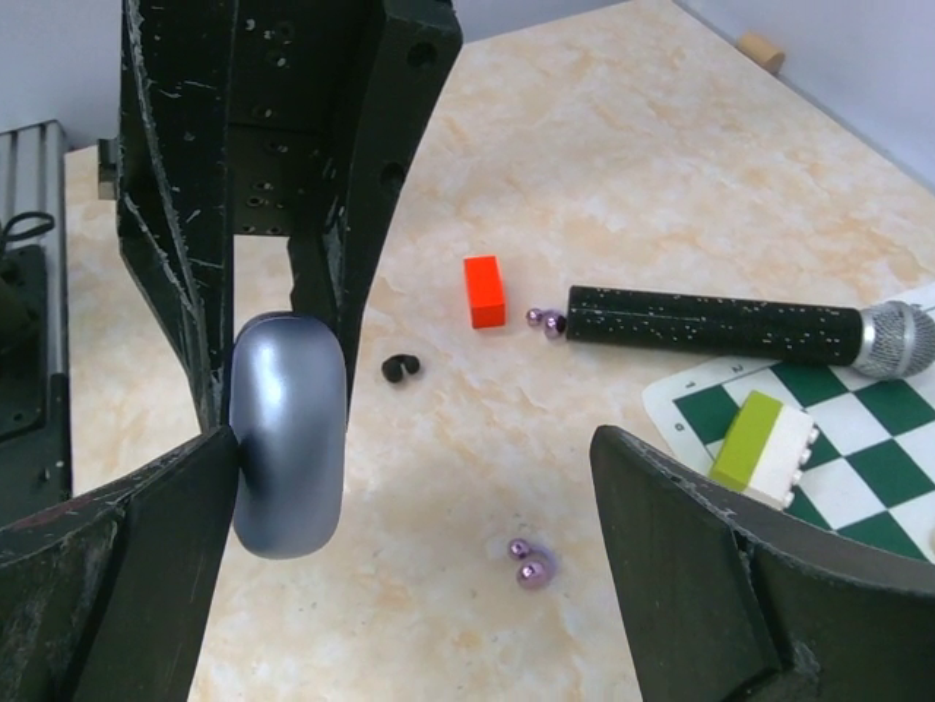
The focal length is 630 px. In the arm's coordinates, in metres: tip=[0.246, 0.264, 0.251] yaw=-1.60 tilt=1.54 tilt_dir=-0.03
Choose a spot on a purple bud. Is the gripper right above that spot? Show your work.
Purple bud: pixel (529, 563)
Where the gripper would land: (444, 672)
Error right in the picture ≈ 0.049 m
Error up in the picture ≈ 0.052 m
Picture right, in the arm's axes = (cos(yaw), sin(yaw)) = (cos(-1.60), sin(-1.60)) = (-0.029, -1.000)
Picture up, in the arm's axes = (-sin(yaw), cos(yaw)) = (1.000, -0.029)
Move = error right * picture right + error up * picture up = 0.049 * (-0.029, -1.000) + 0.052 * (1.000, -0.029) = (0.051, -0.051) m
New position = tip + move = (0.246, 0.264) + (0.051, -0.051) = (0.297, 0.213) m
Distance to move = sqrt(0.051^2 + (-0.051)^2) = 0.072 m
Lined up (within 0.02 m)? 0.072 >= 0.02, so no
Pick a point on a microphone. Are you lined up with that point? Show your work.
Microphone: pixel (719, 322)
Where the gripper would land: (444, 672)
Error right in the picture ≈ 0.186 m
Error up in the picture ≈ 0.198 m
Picture right, in the arm's axes = (cos(yaw), sin(yaw)) = (cos(-1.60), sin(-1.60)) = (-0.029, -1.000)
Picture up, in the arm's axes = (-sin(yaw), cos(yaw)) = (1.000, -0.029)
Move = error right * picture right + error up * picture up = 0.186 * (-0.029, -1.000) + 0.198 * (1.000, -0.029) = (0.193, -0.192) m
New position = tip + move = (0.246, 0.264) + (0.193, -0.192) = (0.439, 0.072) m
Distance to move = sqrt(0.193^2 + (-0.192)^2) = 0.272 m
Lined up (within 0.02 m)? 0.272 >= 0.02, so no
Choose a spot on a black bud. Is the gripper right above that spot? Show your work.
Black bud: pixel (395, 369)
Where the gripper would land: (444, 672)
Error right in the picture ≈ -0.032 m
Error up in the picture ≈ 0.192 m
Picture right, in the arm's axes = (cos(yaw), sin(yaw)) = (cos(-1.60), sin(-1.60)) = (-0.029, -1.000)
Picture up, in the arm's axes = (-sin(yaw), cos(yaw)) = (1.000, -0.029)
Move = error right * picture right + error up * picture up = -0.032 * (-0.029, -1.000) + 0.192 * (1.000, -0.029) = (0.193, 0.026) m
New position = tip + move = (0.246, 0.264) + (0.193, 0.026) = (0.439, 0.290) m
Distance to move = sqrt(0.193^2 + 0.026^2) = 0.195 m
Lined up (within 0.02 m)? 0.195 >= 0.02, so no
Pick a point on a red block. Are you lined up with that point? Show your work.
Red block: pixel (484, 290)
Where the gripper would land: (444, 672)
Error right in the picture ≈ 0.034 m
Error up in the picture ≈ 0.246 m
Picture right, in the arm's axes = (cos(yaw), sin(yaw)) = (cos(-1.60), sin(-1.60)) = (-0.029, -1.000)
Picture up, in the arm's axes = (-sin(yaw), cos(yaw)) = (1.000, -0.029)
Move = error right * picture right + error up * picture up = 0.034 * (-0.029, -1.000) + 0.246 * (1.000, -0.029) = (0.245, -0.041) m
New position = tip + move = (0.246, 0.264) + (0.245, -0.041) = (0.491, 0.223) m
Distance to move = sqrt(0.245^2 + (-0.041)^2) = 0.248 m
Lined up (within 0.02 m)? 0.248 >= 0.02, so no
